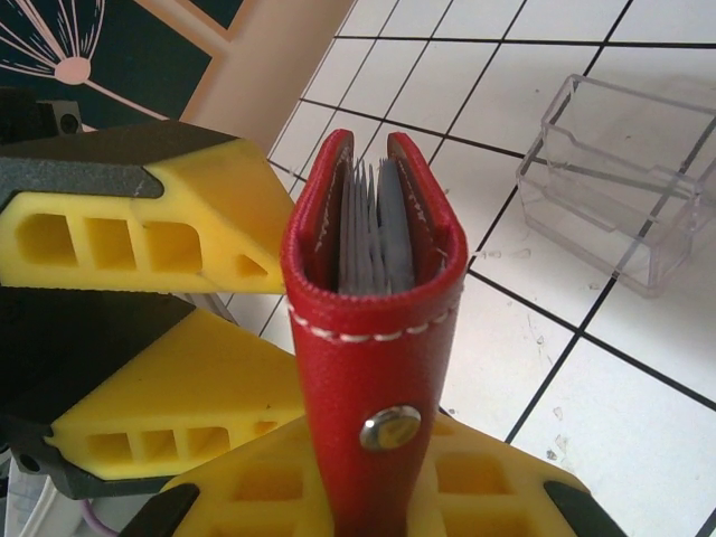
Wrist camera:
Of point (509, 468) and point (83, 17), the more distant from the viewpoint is point (83, 17).
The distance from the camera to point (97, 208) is 3.2 inches.
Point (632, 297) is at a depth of 10.4 inches.
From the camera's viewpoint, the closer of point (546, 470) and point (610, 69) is point (546, 470).
